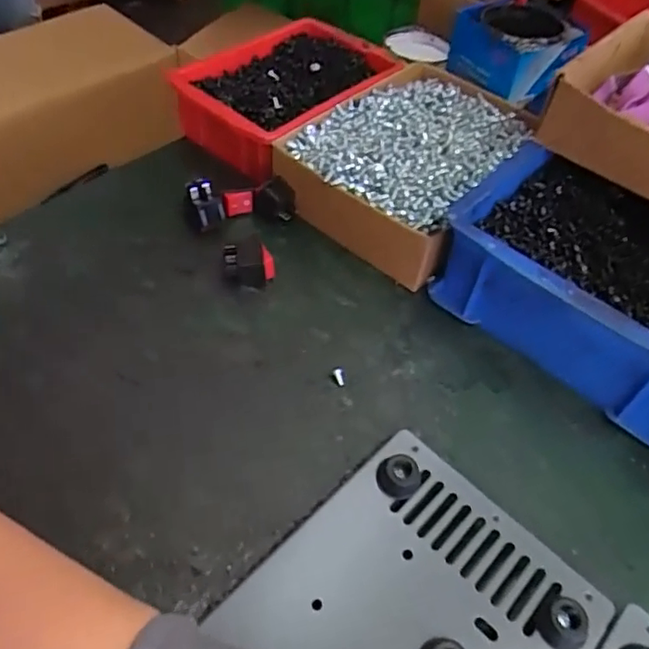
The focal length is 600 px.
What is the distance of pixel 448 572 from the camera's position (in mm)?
324

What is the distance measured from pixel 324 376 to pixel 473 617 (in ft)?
0.57

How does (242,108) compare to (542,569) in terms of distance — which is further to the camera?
(242,108)

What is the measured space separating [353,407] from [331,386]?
0.02 metres

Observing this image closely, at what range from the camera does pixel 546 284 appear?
0.38 metres

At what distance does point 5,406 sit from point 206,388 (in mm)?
125

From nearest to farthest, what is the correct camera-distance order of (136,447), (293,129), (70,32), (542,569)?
(542,569)
(136,447)
(293,129)
(70,32)

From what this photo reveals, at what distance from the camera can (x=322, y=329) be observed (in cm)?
44.0

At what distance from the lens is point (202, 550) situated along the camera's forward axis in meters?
0.33

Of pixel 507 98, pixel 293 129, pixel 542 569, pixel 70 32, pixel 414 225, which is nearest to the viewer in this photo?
pixel 542 569

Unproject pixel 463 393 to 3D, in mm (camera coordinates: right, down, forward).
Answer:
(97, 48, 415)

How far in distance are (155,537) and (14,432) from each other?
11.2 cm

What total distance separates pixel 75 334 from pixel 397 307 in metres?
0.24

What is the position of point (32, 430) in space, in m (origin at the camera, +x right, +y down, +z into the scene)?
(-0.180, 0.066, 0.369)

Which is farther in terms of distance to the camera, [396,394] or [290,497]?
[396,394]

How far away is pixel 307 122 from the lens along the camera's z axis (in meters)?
0.51

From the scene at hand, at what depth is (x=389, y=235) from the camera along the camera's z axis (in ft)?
1.48

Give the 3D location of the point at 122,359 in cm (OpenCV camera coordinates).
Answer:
(-13.9, 2.4, 41.2)

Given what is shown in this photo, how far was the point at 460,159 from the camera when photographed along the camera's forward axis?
0.49 metres

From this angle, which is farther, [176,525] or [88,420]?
[88,420]

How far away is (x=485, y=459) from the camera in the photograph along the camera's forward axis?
38.8 centimetres

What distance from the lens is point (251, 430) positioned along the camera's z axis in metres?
0.39

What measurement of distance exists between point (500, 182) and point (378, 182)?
0.09 metres
